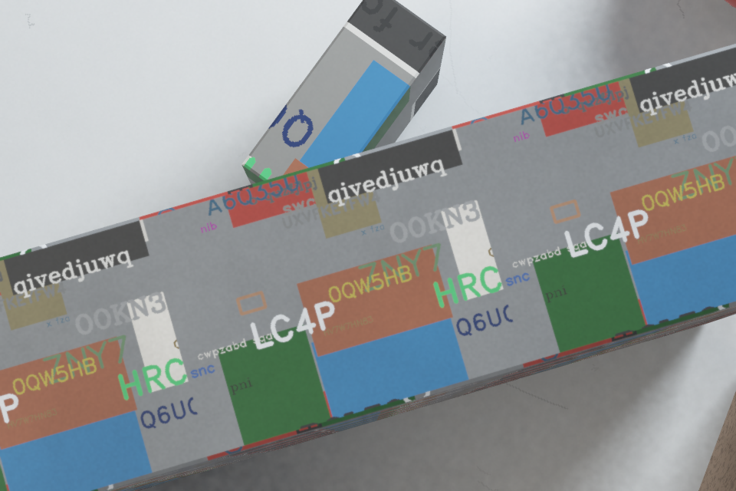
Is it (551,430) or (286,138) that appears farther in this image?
(551,430)

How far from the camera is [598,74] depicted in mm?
714

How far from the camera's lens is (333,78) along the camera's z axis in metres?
0.62

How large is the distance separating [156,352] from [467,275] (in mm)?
64

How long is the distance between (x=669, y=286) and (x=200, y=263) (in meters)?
0.09

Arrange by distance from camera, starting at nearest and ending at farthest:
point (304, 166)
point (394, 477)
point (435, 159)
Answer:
point (435, 159), point (304, 166), point (394, 477)

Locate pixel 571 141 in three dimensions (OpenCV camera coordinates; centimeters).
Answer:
(4.1, -2.1, 40.7)

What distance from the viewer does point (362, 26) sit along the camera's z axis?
0.63 metres

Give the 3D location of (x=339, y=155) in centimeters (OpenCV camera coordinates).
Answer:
(-0.9, -2.8, 62.3)

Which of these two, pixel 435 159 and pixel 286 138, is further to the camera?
pixel 286 138

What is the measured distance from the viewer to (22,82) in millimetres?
714

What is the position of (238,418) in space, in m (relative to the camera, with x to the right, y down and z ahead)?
(-0.026, 0.034, 0.402)

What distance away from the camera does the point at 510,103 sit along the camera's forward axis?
2.340 ft

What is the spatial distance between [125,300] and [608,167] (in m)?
0.10

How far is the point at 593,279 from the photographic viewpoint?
15.92 inches

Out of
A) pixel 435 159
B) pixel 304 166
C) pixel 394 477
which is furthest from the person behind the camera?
pixel 394 477

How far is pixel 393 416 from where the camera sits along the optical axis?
2.306 ft

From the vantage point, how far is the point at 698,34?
2.347 ft

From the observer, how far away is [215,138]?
71.2cm

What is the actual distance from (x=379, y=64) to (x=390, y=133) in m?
0.05

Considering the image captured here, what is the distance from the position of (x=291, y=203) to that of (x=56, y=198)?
31.9cm

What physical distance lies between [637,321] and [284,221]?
0.07 meters
